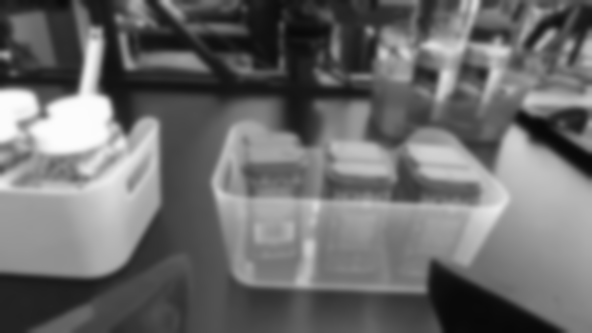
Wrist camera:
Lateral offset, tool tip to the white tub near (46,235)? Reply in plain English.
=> 16.1 cm left.
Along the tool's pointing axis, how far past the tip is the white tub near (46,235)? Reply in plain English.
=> Looks like 12.1 cm.
